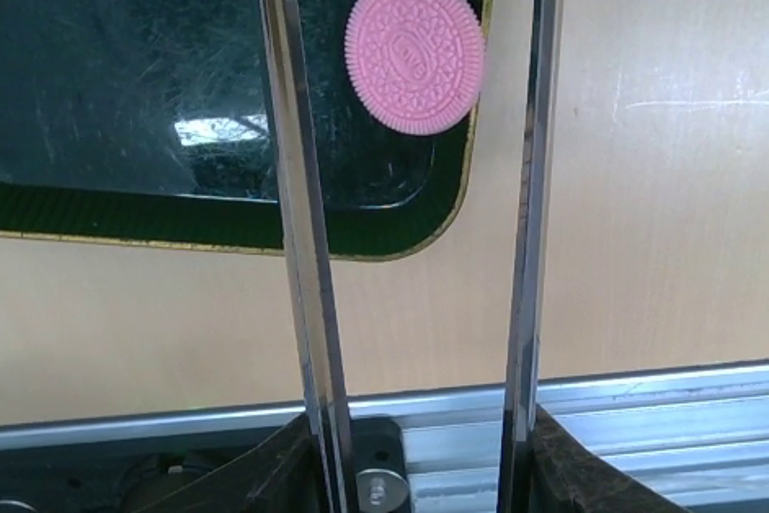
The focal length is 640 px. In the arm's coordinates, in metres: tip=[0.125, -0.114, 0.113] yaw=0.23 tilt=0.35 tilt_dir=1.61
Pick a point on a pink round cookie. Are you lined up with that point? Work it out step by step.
Pink round cookie: pixel (413, 46)
Where the gripper would land: (419, 263)
Offset right in the image ≈ 0.000 m
Offset up in the image ≈ 0.069 m
Image right, in the arm's axes = (cos(yaw), sin(yaw)) = (cos(0.23), sin(0.23)) = (0.974, 0.228)
Image up, in the arm's axes = (-sin(yaw), cos(yaw)) = (-0.228, 0.974)
Move = offset right × image right + offset up × image up = 0.000 × (0.974, 0.228) + 0.069 × (-0.228, 0.974) = (-0.016, 0.067) m
New position = tip + move = (0.125, -0.114) + (-0.016, 0.067) = (0.109, -0.047) m
Length of the move = √((-0.016)² + 0.067²) = 0.069 m
Lined up (within 0.02 m)? 0.069 ≥ 0.02, so no
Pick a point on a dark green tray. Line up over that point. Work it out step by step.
Dark green tray: pixel (392, 185)
Where the gripper would land: (419, 263)
Offset right in the image ≈ -0.008 m
Offset up in the image ≈ 0.021 m
Image right, in the arm's axes = (cos(yaw), sin(yaw)) = (cos(0.23), sin(0.23)) = (0.974, 0.228)
Image up, in the arm's axes = (-sin(yaw), cos(yaw)) = (-0.228, 0.974)
Move = offset right × image right + offset up × image up = -0.008 × (0.974, 0.228) + 0.021 × (-0.228, 0.974) = (-0.013, 0.019) m
New position = tip + move = (0.125, -0.114) + (-0.013, 0.019) = (0.112, -0.095) m
Length of the move = √((-0.013)² + 0.019²) = 0.023 m
Lined up to begin with (within 0.02 m)? 0.023 ≥ 0.02, so no
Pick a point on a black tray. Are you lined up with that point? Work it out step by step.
Black tray: pixel (98, 111)
Where the gripper would land: (419, 263)
Offset right in the image ≈ -0.103 m
Offset up in the image ≈ 0.049 m
Image right, in the arm's axes = (cos(yaw), sin(yaw)) = (cos(0.23), sin(0.23)) = (0.974, 0.228)
Image up, in the arm's axes = (-sin(yaw), cos(yaw)) = (-0.228, 0.974)
Move = offset right × image right + offset up × image up = -0.103 × (0.974, 0.228) + 0.049 × (-0.228, 0.974) = (-0.111, 0.024) m
New position = tip + move = (0.125, -0.114) + (-0.111, 0.024) = (0.014, -0.090) m
Length of the move = √((-0.111)² + 0.024²) = 0.114 m
Lined up (within 0.02 m)? 0.114 ≥ 0.02, so no
